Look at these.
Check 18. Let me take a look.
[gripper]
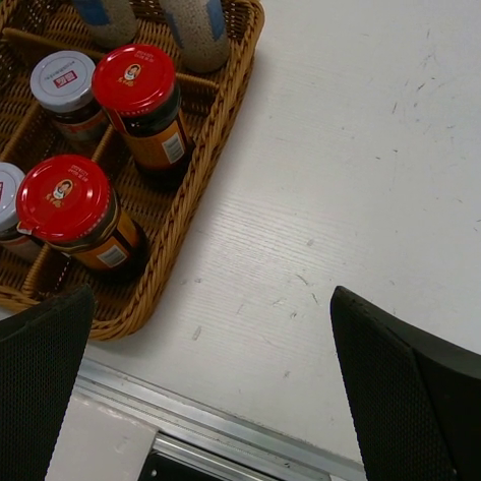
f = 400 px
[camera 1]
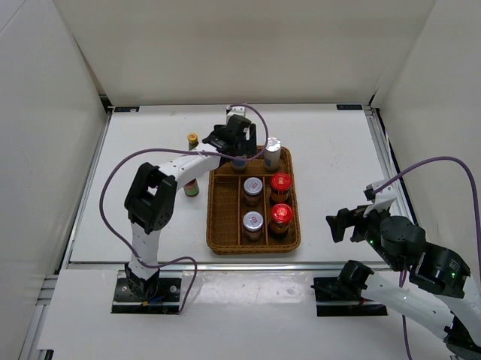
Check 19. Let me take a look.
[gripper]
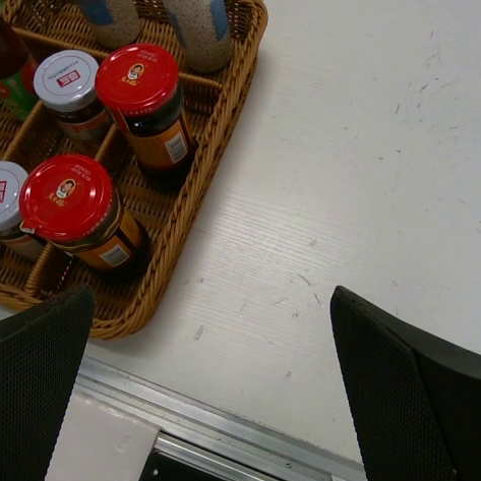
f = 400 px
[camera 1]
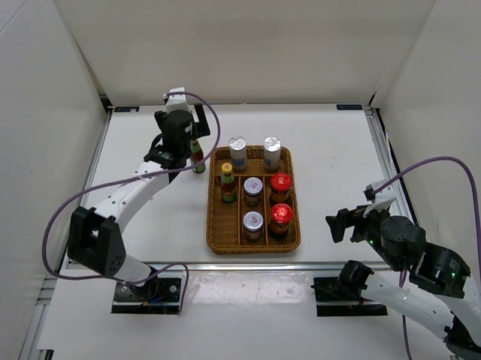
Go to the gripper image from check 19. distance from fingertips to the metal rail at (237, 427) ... 253 mm
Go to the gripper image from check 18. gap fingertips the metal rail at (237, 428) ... 253 mm
